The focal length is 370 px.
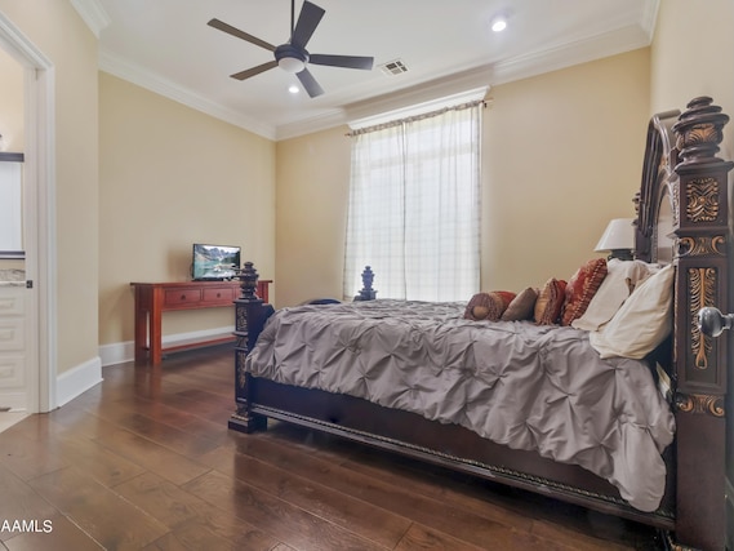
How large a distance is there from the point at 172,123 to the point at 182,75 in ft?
1.87

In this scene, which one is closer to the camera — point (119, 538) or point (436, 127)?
point (119, 538)

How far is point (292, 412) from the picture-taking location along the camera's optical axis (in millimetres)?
2189

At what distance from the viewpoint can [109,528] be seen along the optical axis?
4.51 feet

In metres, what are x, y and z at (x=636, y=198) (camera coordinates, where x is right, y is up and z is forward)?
(2.16, 0.62, 3.09)

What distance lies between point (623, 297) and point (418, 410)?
1092 millimetres

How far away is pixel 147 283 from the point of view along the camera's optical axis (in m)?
3.91

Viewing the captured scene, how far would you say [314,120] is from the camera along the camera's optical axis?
5.43 meters

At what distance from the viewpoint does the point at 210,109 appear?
4.88 metres

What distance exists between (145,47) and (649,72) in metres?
4.81

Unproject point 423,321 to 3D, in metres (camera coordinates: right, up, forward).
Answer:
(0.30, -0.25, 2.04)

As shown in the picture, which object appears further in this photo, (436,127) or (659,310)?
(436,127)

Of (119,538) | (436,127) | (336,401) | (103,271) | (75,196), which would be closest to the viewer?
(119,538)

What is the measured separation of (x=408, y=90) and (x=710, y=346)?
13.8 feet

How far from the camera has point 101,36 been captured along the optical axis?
3.47 metres

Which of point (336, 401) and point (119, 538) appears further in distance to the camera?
point (336, 401)

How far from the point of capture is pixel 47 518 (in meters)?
1.43

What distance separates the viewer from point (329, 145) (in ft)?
17.6

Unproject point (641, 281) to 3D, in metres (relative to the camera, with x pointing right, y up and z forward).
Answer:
(1.26, -0.03, 1.76)

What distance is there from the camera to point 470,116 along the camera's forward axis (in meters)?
4.30

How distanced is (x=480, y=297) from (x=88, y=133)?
3.48 m

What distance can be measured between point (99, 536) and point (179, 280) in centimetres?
358

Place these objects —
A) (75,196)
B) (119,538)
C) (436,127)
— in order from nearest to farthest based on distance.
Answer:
(119,538) < (75,196) < (436,127)
